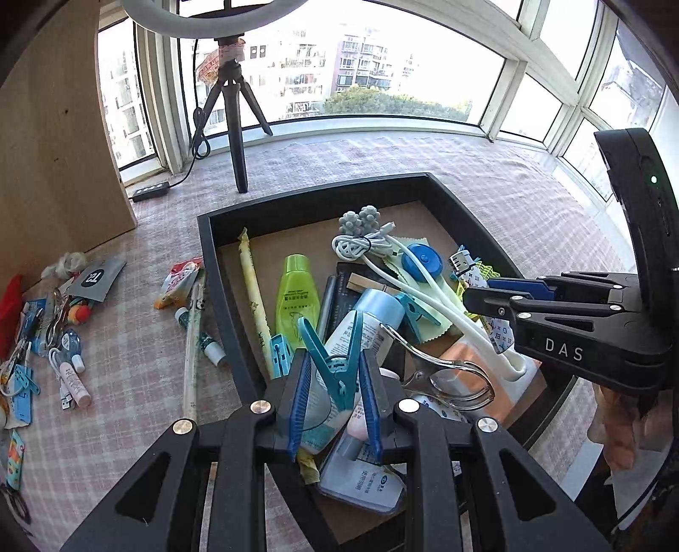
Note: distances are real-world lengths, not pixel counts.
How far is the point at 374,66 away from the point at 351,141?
19.3 cm

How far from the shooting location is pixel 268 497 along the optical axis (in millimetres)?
156

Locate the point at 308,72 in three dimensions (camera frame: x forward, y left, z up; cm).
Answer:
(36.9, 5.1, 40.9)

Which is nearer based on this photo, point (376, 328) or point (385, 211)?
point (376, 328)

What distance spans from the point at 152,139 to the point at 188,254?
0.27 m

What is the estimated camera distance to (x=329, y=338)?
7.91 inches

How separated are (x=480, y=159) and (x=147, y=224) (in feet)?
2.34

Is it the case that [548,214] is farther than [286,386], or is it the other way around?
[548,214]

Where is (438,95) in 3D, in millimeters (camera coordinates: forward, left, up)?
(508, -269, 506)

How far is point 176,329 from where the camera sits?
0.728 feet

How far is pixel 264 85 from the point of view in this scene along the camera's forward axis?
1.176ft

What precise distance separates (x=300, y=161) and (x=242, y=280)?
243mm

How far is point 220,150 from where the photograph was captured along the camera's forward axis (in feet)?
1.26

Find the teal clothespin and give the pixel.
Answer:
[335, 365]

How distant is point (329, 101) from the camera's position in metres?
0.44

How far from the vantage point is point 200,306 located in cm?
21.7

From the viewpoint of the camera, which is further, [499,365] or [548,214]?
[548,214]

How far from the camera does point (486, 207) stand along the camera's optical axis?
403 millimetres
